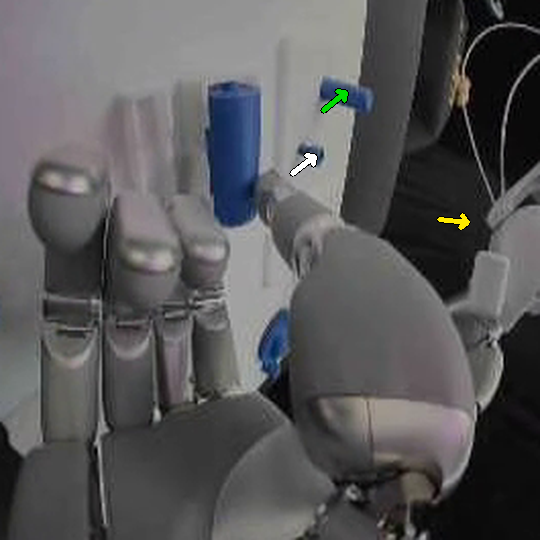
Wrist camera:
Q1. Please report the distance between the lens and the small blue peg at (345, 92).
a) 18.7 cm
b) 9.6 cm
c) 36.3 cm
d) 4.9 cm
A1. a) 18.7 cm

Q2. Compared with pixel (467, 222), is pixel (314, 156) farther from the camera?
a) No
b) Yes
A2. a) No

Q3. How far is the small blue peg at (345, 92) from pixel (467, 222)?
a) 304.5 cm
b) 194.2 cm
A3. b) 194.2 cm

